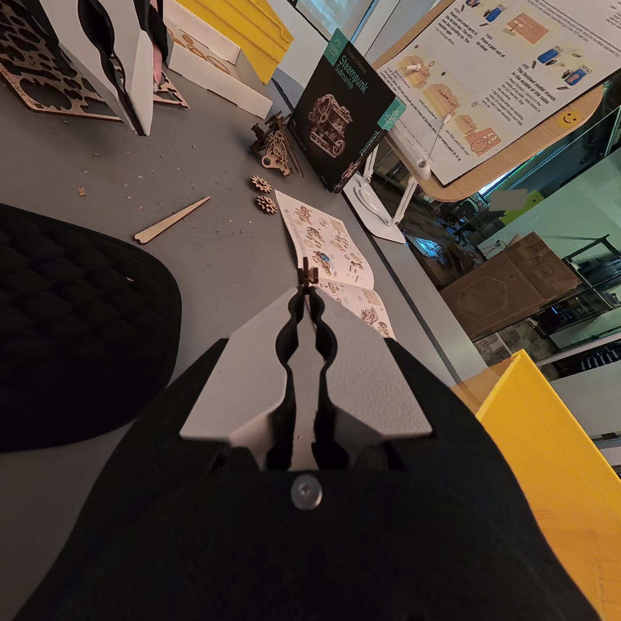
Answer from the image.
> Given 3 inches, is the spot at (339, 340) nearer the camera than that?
No
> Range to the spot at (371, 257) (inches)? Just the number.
18
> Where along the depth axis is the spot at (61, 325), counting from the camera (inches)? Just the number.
5
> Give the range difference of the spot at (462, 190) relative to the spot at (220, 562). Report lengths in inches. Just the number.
14
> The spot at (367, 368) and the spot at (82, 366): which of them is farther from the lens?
spot at (82, 366)
